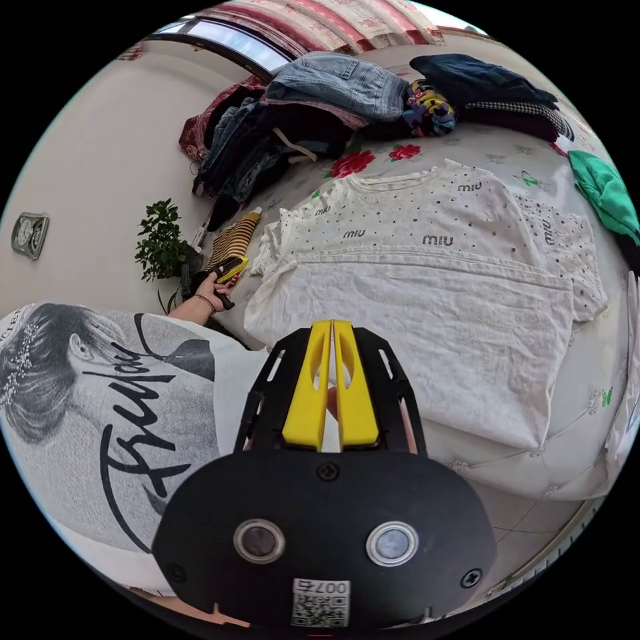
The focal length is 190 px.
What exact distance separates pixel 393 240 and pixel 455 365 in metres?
0.207

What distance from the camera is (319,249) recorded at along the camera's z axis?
0.364m

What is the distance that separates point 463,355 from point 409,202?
266 mm

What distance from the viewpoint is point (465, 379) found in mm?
168

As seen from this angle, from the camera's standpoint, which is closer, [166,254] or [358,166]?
[358,166]

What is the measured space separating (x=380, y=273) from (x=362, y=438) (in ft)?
0.840

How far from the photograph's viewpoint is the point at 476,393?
155 mm

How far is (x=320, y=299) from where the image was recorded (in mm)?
318

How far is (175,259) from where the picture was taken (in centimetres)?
69.4

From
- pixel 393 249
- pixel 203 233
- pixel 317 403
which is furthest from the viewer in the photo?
pixel 203 233

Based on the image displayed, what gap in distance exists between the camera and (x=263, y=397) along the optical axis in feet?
0.236

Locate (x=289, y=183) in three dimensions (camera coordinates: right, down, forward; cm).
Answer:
(-10.2, -50.1, 54.6)

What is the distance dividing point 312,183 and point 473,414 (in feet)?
2.079

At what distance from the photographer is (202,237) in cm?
105.9

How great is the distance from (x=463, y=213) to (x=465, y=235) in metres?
0.042

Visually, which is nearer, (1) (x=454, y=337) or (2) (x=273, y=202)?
(1) (x=454, y=337)

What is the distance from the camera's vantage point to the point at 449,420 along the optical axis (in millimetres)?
163

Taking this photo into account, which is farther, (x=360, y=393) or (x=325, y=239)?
(x=325, y=239)

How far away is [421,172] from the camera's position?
262mm

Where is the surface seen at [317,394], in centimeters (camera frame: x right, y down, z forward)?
(-0.1, 2.8, 7.4)

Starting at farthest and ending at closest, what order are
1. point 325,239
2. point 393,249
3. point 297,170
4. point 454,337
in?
point 297,170, point 325,239, point 393,249, point 454,337

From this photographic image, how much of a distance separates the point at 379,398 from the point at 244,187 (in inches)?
34.95

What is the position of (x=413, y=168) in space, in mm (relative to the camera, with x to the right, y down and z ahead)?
(195, -325, 276)
